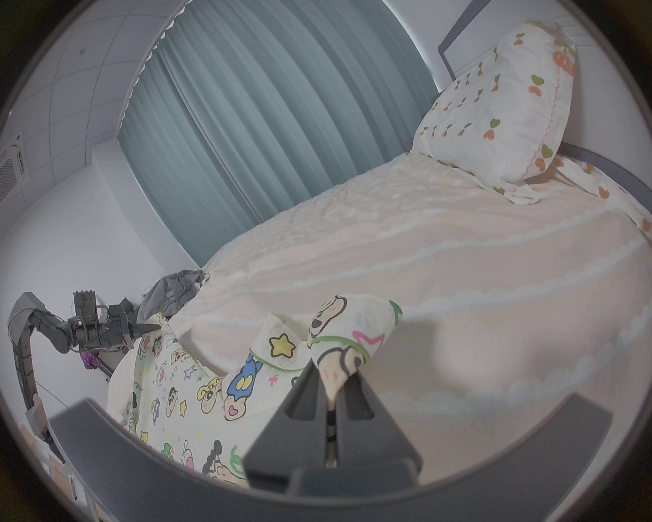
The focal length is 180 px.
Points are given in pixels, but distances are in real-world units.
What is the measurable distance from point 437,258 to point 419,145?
59.7cm

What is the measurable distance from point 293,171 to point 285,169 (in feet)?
0.218

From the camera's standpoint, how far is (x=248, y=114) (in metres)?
1.006

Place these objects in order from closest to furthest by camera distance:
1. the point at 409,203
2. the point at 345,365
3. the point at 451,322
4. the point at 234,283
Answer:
1. the point at 345,365
2. the point at 451,322
3. the point at 409,203
4. the point at 234,283

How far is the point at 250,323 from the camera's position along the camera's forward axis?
258 millimetres

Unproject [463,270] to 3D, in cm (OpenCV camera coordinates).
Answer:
(13.4, 0.8, 14.5)

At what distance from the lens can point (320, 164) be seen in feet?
3.842

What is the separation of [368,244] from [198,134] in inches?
73.12

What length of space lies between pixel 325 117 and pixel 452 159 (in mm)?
1007

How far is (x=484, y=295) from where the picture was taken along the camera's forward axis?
0.376ft

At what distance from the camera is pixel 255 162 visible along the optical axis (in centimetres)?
124.5

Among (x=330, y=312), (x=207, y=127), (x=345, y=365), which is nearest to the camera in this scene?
(x=345, y=365)

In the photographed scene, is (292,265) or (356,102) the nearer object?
(292,265)

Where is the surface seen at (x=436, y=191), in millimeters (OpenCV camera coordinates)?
(212, -134, 288)

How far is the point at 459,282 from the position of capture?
138mm

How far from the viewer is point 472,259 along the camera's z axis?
0.147m

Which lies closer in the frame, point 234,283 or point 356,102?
point 234,283

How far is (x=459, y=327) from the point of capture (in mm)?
109

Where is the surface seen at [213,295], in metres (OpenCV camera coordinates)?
(-0.351, 0.107, 0.484)

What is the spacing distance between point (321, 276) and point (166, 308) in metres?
0.798

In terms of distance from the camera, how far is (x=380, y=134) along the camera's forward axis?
976 mm

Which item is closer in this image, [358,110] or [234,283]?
[234,283]

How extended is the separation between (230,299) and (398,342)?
1.239ft
